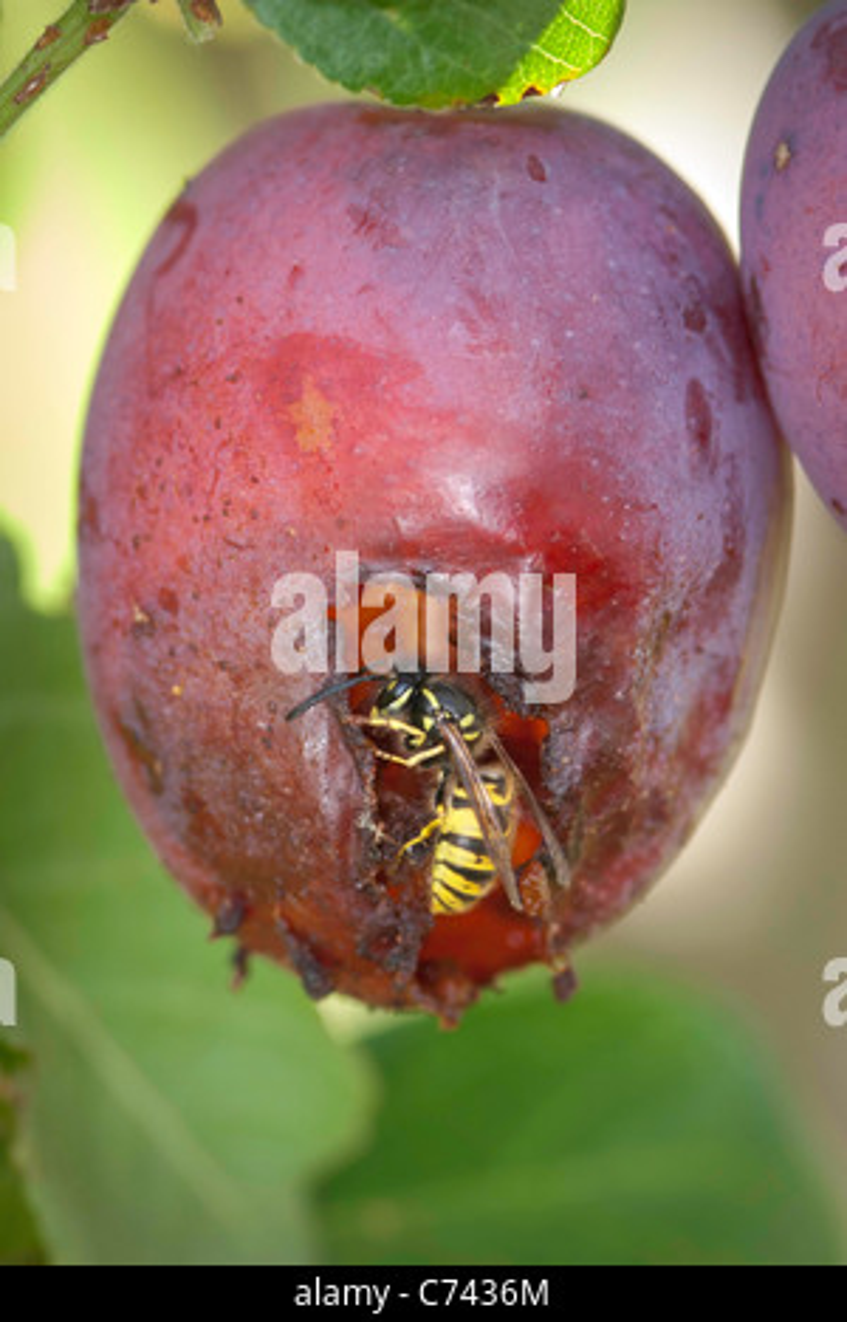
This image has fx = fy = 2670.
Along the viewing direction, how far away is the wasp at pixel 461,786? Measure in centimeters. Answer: 14.2 centimeters.
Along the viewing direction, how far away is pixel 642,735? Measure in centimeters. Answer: 14.5 centimeters.
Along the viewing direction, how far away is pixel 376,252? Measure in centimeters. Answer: 14.0 centimeters.
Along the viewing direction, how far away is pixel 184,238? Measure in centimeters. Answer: 14.8 centimeters.
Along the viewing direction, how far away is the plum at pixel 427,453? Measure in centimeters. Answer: 13.7 centimeters.
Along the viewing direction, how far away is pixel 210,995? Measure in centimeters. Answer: 18.5 centimeters.
